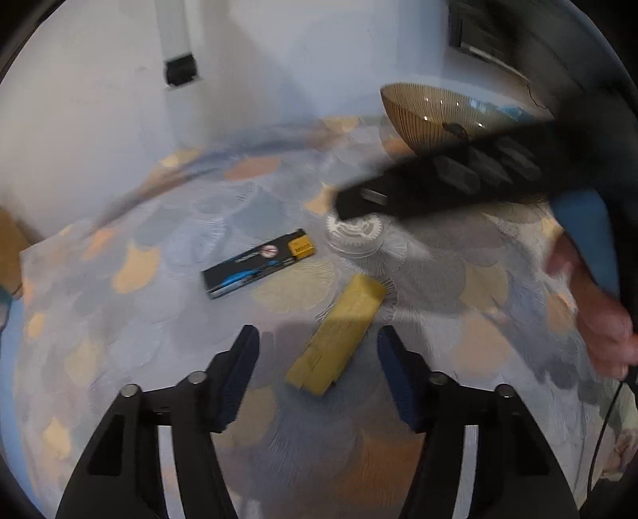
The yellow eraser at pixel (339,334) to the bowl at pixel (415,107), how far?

33.6 centimeters

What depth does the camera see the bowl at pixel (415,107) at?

28.0 centimeters

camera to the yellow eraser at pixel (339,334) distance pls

12.8 centimeters

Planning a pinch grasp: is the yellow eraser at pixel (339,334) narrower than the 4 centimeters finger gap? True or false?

true

